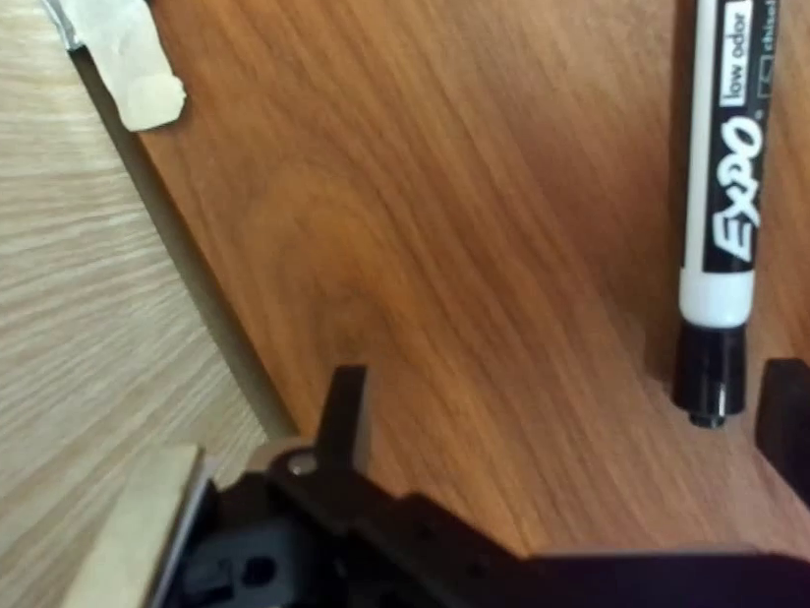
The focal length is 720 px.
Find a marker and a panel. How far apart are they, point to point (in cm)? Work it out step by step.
Marker: pixel (726, 146), depth ≈ 17.0 cm
Panel: pixel (1, 205), depth ≈ 15.5 cm
Offset across the image ≈ 16.3 cm
Depth offset = 17.0 − 15.5 = 1.5 cm
Distance = √(offset across the image² + depth offset²) = √(16.3² + 1.5²) = 16.4 cm
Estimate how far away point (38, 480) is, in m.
0.138
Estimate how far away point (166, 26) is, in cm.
19.1
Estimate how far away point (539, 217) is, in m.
0.191
